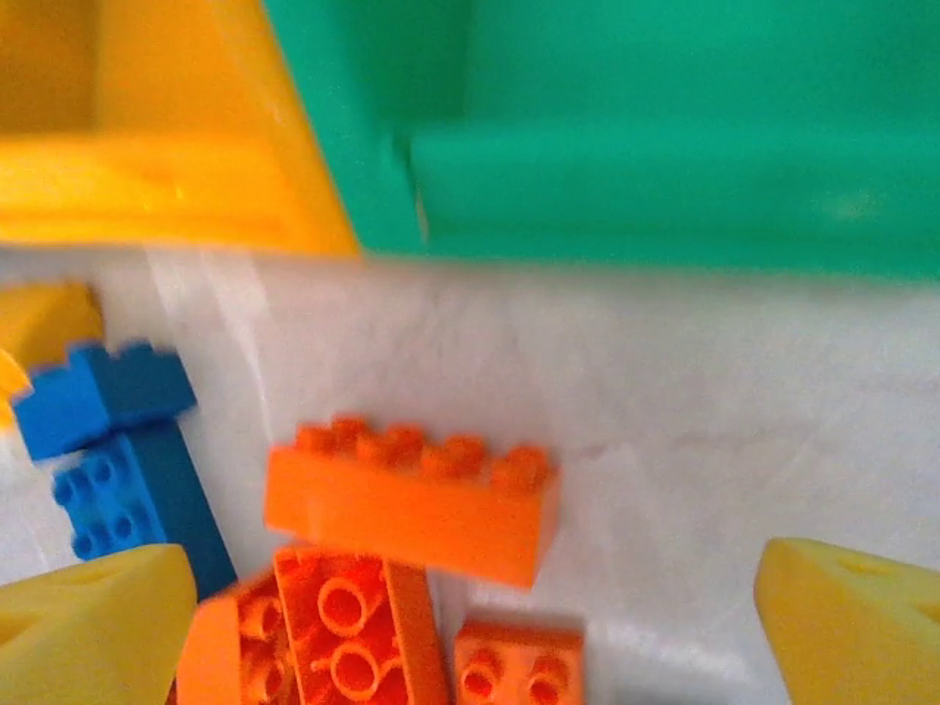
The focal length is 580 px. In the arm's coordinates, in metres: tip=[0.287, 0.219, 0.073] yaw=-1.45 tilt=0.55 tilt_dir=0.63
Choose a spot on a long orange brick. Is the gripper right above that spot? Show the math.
Long orange brick: pixel (411, 500)
Going straight down, the gripper lands at: (507, 530)
Error right in the image: about -0.020 m
Error up in the image: about 0.006 m
Image right, in the arm's axes = (cos(yaw), sin(yaw)) = (cos(-1.45), sin(-1.45)) = (0.121, -0.993)
Image up, in the arm's axes = (-sin(yaw), cos(yaw)) = (0.993, 0.121)
Move = error right * image right + error up * image up = -0.020 * (0.121, -0.993) + 0.006 * (0.993, 0.121) = (0.004, 0.021) m
Target = tip + move = (0.287, 0.219) + (0.004, 0.021) = (0.291, 0.240) m
Distance to move = sqrt(0.004^2 + 0.021^2) = 0.021 m
Lined up (within 0.02 m)? 0.021 >= 0.02, so no
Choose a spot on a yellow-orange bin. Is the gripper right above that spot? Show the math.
Yellow-orange bin: pixel (132, 147)
Going straight down, the gripper lands at: (507, 530)
Error right in the image: about -0.075 m
Error up in the image: about 0.081 m
Image right, in the arm's axes = (cos(yaw), sin(yaw)) = (cos(-1.45), sin(-1.45)) = (0.121, -0.993)
Image up, in the arm's axes = (-sin(yaw), cos(yaw)) = (0.993, 0.121)
Move = error right * image right + error up * image up = -0.075 * (0.121, -0.993) + 0.081 * (0.993, 0.121) = (0.071, 0.084) m
Target = tip + move = (0.287, 0.219) + (0.071, 0.084) = (0.358, 0.303) m
Distance to move = sqrt(0.071^2 + 0.084^2) = 0.110 m
Lined up (within 0.02 m)? 0.110 >= 0.02, so no
